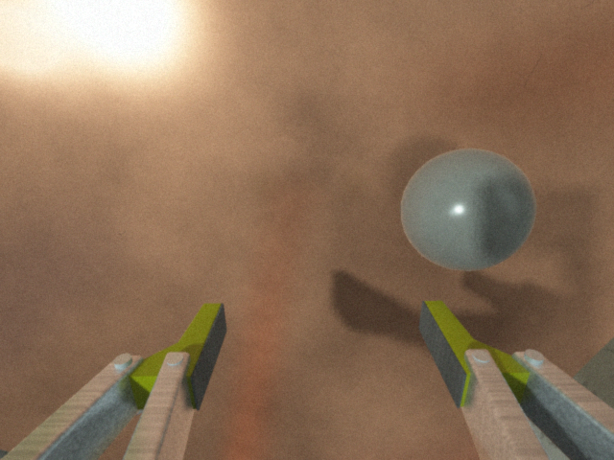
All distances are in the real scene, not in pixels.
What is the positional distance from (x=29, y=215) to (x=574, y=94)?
345 mm

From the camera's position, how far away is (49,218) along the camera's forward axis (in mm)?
215

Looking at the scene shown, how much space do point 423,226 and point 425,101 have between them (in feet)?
0.260

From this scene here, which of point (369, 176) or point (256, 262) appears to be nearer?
point (369, 176)

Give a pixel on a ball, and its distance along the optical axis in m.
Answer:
(468,209), 0.151 m

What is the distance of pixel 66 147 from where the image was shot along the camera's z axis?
0.199 metres

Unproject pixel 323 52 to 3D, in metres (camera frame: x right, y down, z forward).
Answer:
(0.009, -0.099, 0.182)

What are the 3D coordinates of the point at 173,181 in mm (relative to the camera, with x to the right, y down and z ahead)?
(-84, -31, 207)

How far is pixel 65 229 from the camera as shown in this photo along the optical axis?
218 mm

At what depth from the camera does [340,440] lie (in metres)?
0.295

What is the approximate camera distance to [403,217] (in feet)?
0.599

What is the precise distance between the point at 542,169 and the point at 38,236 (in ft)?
1.085

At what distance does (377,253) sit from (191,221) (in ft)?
0.418

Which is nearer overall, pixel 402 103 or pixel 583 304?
pixel 402 103

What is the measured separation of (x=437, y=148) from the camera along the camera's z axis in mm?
202

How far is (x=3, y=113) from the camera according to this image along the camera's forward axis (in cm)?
19.1

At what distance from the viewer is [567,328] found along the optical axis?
254mm
